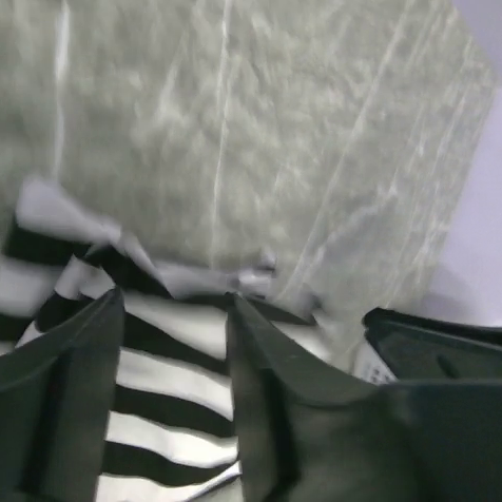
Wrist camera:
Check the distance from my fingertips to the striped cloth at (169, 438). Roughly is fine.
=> Roughly 7 inches.
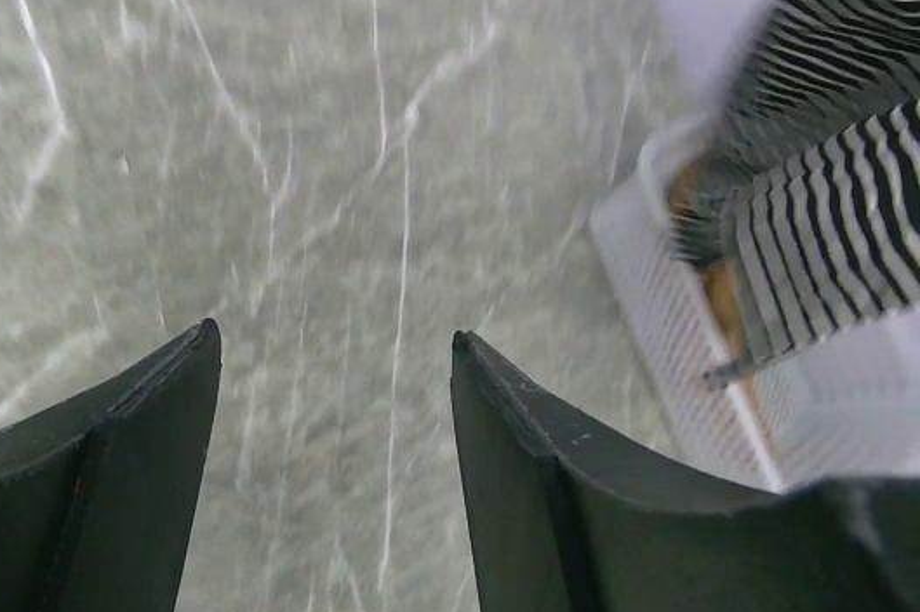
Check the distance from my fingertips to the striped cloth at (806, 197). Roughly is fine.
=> Roughly 14 inches.
